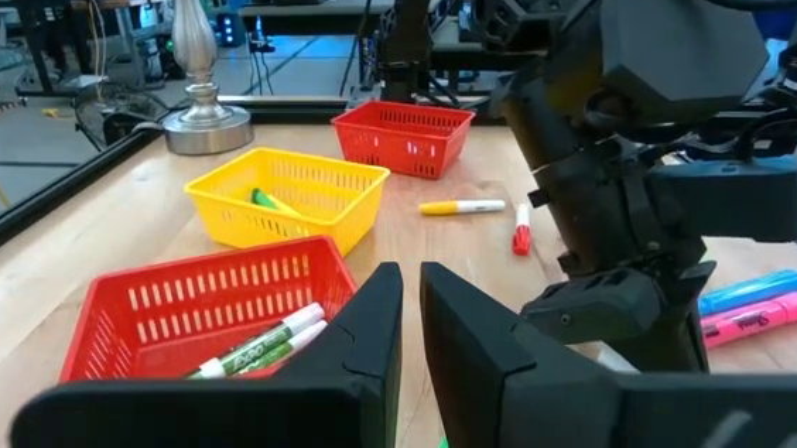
If the arm slides the pink marker @ (732, 325) to the left in the image, does that move it away from or toward the green marker @ (223, 365)?
1. away from 2. toward

2.

If the hand sits mid-frame, which side of it, right or left, has more room to spare because of the green marker @ (223, 365)?
1. left 2. right

2.

Which way should the pink marker @ (732, 325) slide to reach the nearer side edge of the photo, right or left?
1. left 2. right

2.

